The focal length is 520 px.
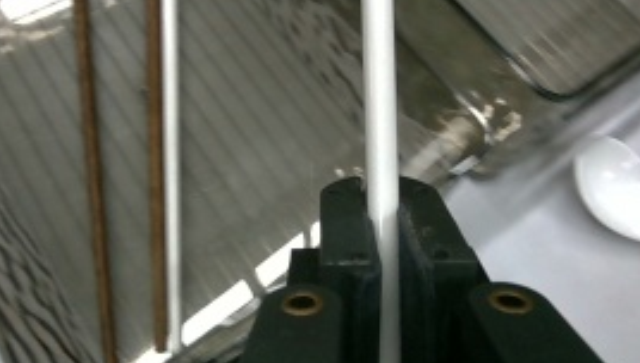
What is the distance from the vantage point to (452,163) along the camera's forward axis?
17.0 cm

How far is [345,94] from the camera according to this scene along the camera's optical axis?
25.5cm

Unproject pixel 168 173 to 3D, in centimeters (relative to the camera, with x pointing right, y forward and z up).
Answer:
(-6.7, 23.1, 0.4)

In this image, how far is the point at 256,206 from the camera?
0.232m

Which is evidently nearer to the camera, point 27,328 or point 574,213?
point 27,328

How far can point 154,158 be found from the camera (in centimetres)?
23.4

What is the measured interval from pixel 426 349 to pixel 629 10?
0.294m

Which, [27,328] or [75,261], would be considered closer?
[27,328]

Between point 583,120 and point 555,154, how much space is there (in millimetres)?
27

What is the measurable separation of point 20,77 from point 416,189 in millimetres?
226

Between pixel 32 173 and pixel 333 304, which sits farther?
pixel 32 173

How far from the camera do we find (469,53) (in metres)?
0.195

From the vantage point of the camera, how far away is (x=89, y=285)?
212 millimetres

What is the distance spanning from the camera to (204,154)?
0.241 metres

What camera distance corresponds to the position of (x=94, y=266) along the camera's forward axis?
216 millimetres

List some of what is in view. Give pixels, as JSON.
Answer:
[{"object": "silver chopstick", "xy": [376, 53]}]

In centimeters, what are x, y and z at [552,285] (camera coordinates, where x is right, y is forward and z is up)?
(10.4, 22.8, -4.6)

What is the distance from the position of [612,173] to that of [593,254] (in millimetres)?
38
